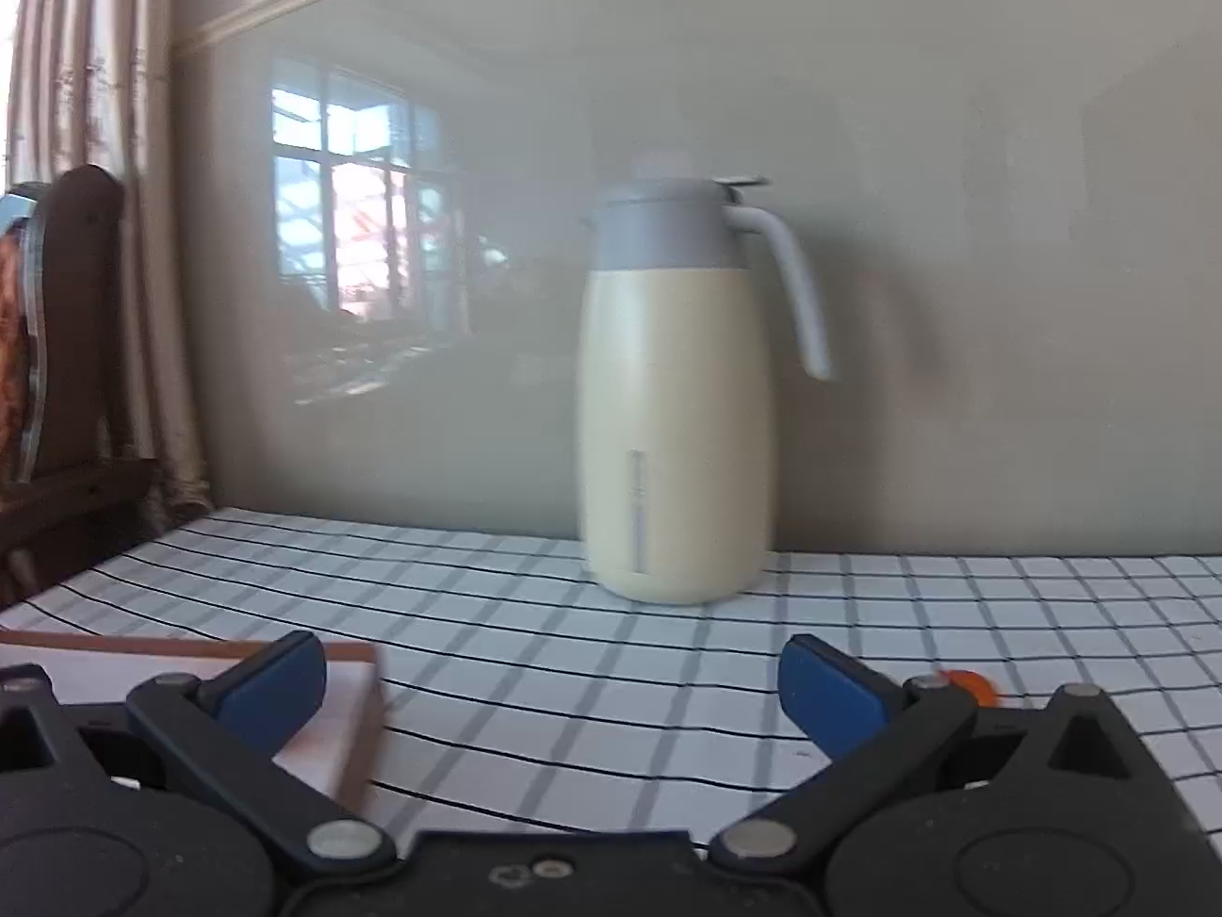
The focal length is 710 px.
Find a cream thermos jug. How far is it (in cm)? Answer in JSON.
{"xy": [673, 384], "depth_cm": 42.7}
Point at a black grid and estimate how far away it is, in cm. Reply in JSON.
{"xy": [552, 703], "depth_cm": 35.9}
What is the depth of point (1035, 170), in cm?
42.5
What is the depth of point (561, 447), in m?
0.614
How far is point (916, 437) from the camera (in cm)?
51.1
